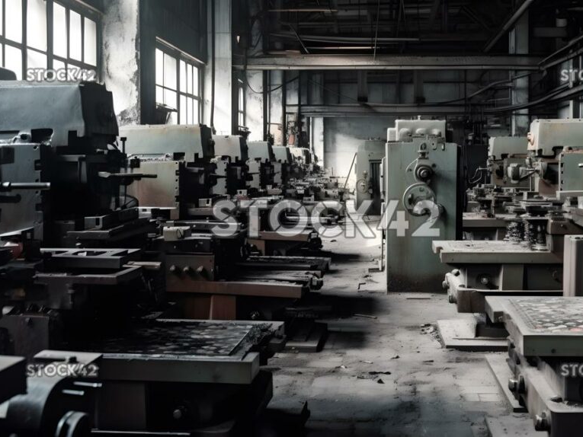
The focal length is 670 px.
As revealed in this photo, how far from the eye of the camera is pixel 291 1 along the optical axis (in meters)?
13.4

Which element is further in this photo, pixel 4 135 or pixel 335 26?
pixel 335 26

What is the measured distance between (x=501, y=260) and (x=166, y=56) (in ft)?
19.4

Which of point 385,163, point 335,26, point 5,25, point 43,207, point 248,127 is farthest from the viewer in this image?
point 335,26

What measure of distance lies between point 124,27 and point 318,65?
153 inches

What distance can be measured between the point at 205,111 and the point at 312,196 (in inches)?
82.2

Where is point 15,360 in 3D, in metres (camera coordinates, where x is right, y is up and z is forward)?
(-0.51, -0.26, 1.26)

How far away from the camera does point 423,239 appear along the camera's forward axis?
6157 millimetres

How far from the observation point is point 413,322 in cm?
524

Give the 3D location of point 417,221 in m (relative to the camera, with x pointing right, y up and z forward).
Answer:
(1.16, -0.03, 6.14)

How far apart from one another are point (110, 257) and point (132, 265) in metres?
0.19

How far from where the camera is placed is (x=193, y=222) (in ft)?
15.8

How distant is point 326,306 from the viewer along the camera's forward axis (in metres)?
4.85

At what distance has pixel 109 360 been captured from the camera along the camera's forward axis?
244 centimetres

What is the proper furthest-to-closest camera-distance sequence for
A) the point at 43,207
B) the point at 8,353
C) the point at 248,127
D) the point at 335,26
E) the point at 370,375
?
the point at 335,26 → the point at 248,127 → the point at 370,375 → the point at 43,207 → the point at 8,353

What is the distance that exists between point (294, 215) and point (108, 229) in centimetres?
462

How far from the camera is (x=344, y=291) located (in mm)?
6611

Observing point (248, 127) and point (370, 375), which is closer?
point (370, 375)

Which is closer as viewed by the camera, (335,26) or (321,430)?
(321,430)

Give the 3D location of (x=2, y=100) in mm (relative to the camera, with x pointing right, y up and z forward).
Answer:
(-1270, 519, 3031)

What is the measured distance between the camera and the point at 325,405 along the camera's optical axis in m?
3.45

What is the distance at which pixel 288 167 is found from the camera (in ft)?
35.6

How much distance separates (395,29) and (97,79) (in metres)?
9.72
